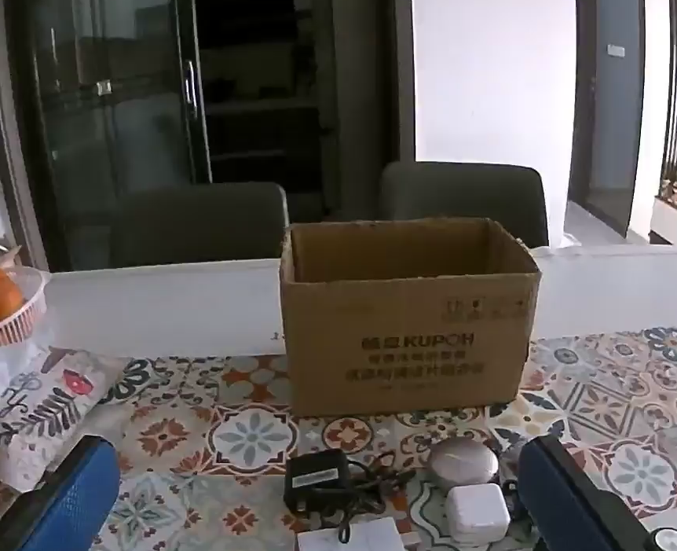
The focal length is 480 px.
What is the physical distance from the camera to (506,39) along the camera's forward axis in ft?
4.707

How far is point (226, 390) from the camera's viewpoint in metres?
0.512

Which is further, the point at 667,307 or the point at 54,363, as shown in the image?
the point at 667,307

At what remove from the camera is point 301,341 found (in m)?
0.410

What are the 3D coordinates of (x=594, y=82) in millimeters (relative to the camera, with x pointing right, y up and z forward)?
(2073, 1577, 3303)

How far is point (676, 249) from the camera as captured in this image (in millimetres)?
838

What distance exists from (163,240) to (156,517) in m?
0.622

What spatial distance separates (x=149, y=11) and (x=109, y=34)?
6.90 inches

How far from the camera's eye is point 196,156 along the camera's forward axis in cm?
166.5

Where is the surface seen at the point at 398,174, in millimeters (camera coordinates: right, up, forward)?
(127, 214, 999)

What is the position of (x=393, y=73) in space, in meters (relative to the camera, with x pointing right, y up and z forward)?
(0.189, 0.688, 1.540)

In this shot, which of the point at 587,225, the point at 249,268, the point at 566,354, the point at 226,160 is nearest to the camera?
the point at 566,354

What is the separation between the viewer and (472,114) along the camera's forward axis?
5.067ft

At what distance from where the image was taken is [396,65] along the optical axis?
1490 millimetres

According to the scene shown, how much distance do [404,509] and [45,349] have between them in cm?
41.0

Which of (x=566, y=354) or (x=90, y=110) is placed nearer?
(x=566, y=354)

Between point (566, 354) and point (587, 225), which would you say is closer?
point (566, 354)

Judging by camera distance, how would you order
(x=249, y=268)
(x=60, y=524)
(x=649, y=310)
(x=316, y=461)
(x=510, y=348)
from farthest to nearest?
(x=249, y=268)
(x=649, y=310)
(x=510, y=348)
(x=316, y=461)
(x=60, y=524)

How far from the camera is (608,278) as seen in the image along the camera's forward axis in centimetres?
72.8

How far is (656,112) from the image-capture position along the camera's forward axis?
236.3 centimetres

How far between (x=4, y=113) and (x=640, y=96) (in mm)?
3396

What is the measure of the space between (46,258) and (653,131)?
3.339m

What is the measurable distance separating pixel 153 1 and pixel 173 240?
1.118 metres
